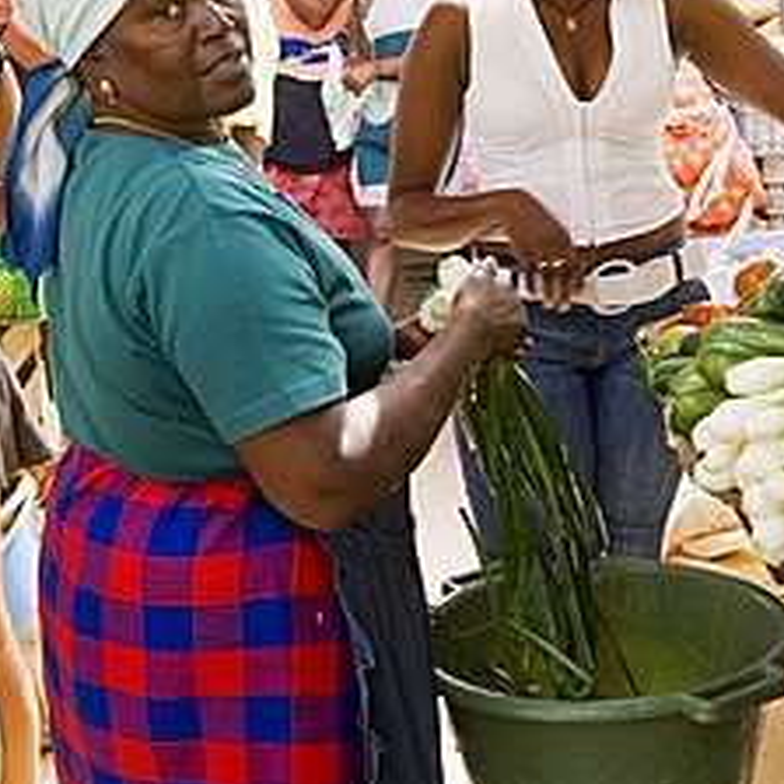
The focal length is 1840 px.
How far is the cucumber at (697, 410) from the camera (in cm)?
262.7
